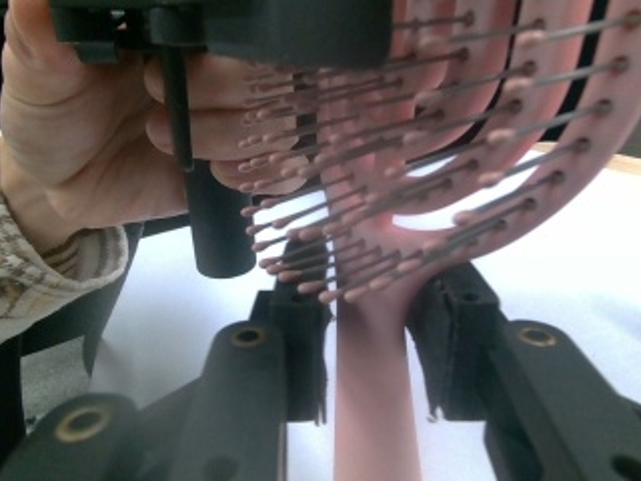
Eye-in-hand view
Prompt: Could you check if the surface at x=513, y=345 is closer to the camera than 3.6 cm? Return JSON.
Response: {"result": false}

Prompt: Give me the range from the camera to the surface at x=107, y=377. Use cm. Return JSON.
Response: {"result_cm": 29.8}

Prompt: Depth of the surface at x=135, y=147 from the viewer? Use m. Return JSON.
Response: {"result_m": 0.173}

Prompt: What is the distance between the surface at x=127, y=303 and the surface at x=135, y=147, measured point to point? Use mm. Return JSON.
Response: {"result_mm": 252}

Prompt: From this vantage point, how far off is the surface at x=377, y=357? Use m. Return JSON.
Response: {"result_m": 0.092}

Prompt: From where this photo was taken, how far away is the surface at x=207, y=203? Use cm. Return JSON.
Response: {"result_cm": 16.1}

